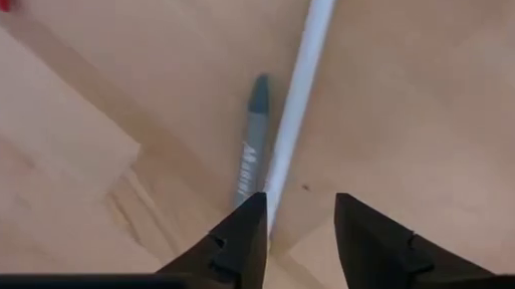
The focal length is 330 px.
Input: Is the gripper going to be short of the white stick at (300, 86) even after moving 50 mm in the direction it points? Answer in JSON.
Output: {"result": false}
Input: How far must the jaws travel forward to reach the level of the grey pen at (249, 158), in millimetres? Answer in JSON.
Output: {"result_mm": 29}
Input: distance left right from fingers to the grey pen at (249, 158), in millimetres? Answer in JSON. Positive means left.
Output: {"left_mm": 20}
Input: In the wrist cam, what up/down offset separates the end effector's pointing axis from the white stick at (300, 86), in millimetres? Answer in JSON. Count down as positive.
Output: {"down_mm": -36}
Input: In the tool frame, what's the up-or-down component of the offset to the grey pen at (249, 158) from the tool axis, in millimetres? Answer in JSON. Count down as positive.
Output: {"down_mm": -6}
